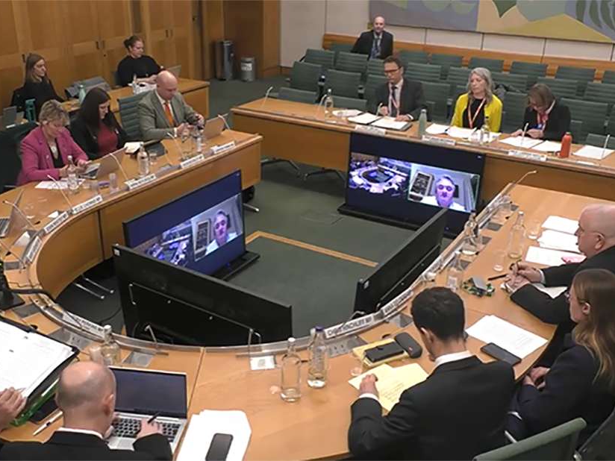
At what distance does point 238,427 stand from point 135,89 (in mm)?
6295

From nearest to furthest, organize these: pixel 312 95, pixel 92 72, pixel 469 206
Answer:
pixel 469 206 < pixel 312 95 < pixel 92 72

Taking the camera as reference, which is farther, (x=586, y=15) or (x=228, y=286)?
(x=586, y=15)

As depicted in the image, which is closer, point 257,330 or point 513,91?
point 257,330

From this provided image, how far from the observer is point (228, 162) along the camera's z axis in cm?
577

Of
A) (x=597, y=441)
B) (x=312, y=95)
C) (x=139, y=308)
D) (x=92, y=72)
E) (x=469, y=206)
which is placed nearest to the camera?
(x=597, y=441)

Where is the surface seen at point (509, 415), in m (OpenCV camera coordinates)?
(0.89, 0.82, 2.84)

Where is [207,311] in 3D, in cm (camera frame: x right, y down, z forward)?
(-46, 37, 289)

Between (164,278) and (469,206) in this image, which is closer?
(164,278)

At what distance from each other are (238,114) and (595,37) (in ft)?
19.1

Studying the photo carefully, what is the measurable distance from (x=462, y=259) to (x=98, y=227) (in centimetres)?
258

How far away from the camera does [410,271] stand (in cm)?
341

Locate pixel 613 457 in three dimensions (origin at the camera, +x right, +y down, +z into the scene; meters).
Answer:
(1.57, 1.17, 3.31)

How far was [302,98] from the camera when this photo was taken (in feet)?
24.9

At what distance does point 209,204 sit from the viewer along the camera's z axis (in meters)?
4.61

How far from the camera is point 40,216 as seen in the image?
166 inches

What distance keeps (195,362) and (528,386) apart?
1492 mm

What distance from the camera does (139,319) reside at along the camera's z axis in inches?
126

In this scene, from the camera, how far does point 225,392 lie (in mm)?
2605

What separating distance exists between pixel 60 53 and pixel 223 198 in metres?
5.42

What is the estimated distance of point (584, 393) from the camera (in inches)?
101

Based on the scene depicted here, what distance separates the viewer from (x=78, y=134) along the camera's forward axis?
5.43 metres

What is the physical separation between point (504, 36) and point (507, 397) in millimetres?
9072
